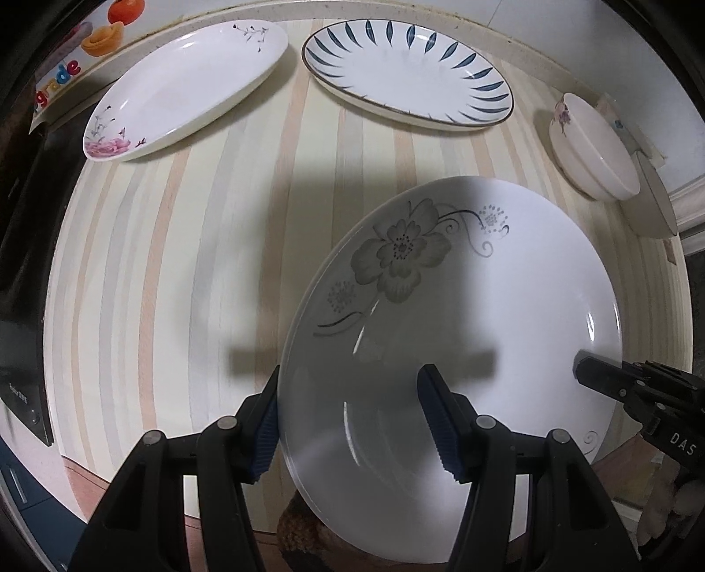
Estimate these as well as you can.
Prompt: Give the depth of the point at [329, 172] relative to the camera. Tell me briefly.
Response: Maybe 187 millimetres.

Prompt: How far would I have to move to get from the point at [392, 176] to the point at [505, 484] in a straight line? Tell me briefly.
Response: About 202 millimetres apart.

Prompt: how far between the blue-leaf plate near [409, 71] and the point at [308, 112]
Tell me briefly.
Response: About 143 millimetres, straight-line.

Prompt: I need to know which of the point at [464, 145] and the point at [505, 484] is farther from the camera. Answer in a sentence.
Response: The point at [464, 145] sits farther back.

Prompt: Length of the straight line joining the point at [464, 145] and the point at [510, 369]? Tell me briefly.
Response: Approximately 200 millimetres.

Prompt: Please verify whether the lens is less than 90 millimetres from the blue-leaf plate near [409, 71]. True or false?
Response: False

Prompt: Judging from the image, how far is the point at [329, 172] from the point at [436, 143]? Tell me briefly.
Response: Roughly 103 millimetres.

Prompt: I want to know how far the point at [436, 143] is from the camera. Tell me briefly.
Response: Estimated at 204 millimetres.

